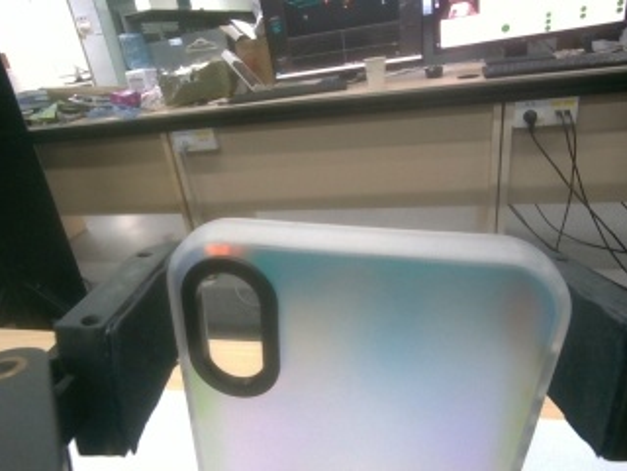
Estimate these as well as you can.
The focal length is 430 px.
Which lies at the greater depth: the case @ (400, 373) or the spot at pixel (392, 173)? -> The spot at pixel (392, 173) is farther.
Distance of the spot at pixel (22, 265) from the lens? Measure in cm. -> I'd estimate 137 centimeters.
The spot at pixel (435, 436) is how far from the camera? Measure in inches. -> About 3 inches from the camera.
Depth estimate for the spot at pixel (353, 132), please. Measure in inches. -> About 59 inches from the camera.
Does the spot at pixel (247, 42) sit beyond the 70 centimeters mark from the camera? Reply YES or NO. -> YES.
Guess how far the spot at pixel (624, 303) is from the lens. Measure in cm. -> The camera is 7 centimeters from the spot at pixel (624, 303).
